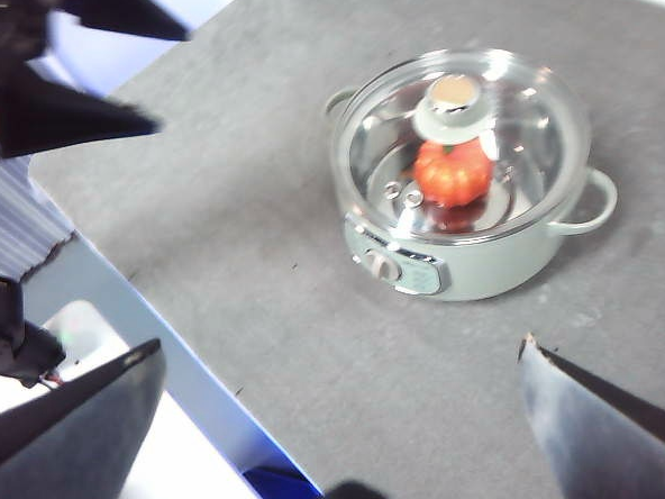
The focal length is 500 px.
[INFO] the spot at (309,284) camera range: 59.0 centimeters
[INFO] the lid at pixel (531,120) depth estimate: 50.3 centimeters
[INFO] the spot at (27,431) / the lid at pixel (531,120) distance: 51.2 centimeters
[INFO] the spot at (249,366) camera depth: 55.2 centimeters
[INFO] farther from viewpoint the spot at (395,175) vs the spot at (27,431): the spot at (395,175)
